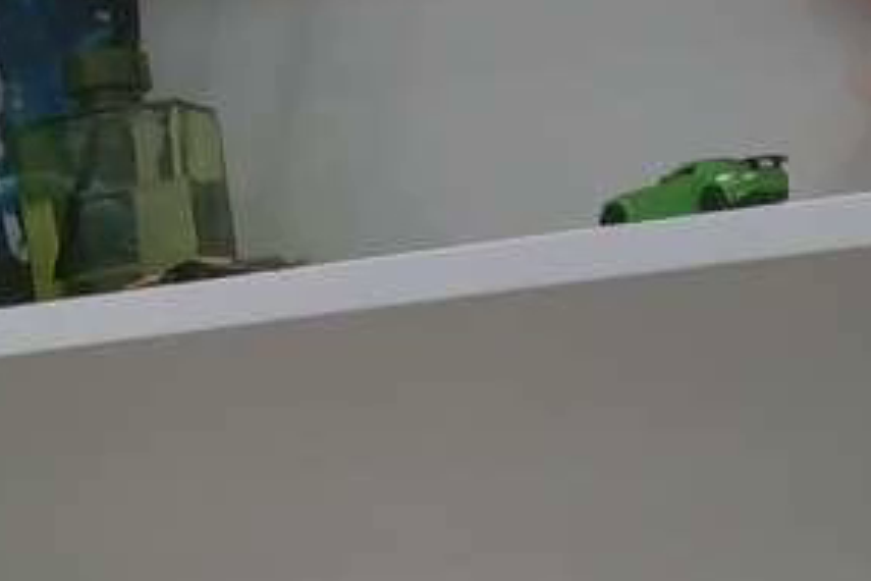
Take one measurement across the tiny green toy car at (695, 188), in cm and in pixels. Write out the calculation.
True span ~ 7.6 cm
Edges: (606, 202), (788, 174)
Apparent span = sqrt((788 - 606)**2 + (202 - 174)**2) = 184 px
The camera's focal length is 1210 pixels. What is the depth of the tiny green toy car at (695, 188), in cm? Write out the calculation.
Depth = focal length * true span / apparent span = 1210 * 7.6 / 184 = 50.0 cm
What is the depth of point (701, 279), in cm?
65.3
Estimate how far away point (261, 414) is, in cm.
70.0
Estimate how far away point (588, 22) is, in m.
0.641
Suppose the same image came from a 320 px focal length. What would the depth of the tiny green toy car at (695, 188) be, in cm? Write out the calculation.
Depth = focal length * true span / apparent span = 320 * 7.6 / 184 = 13.2 cm
